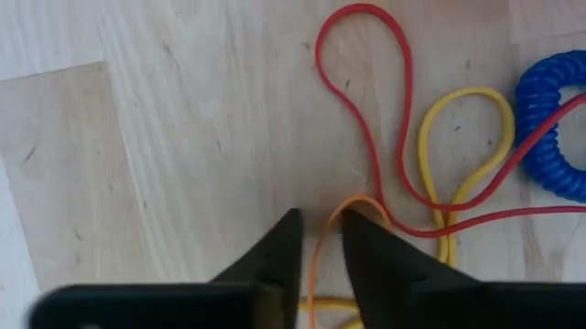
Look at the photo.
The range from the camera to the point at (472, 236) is 3.8 in.
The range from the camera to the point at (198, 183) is 3.7 in.
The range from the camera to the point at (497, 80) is 3.5 in.
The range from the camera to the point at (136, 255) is 3.7 in.
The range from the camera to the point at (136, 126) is 3.6 in.
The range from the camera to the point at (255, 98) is 3.6 in.
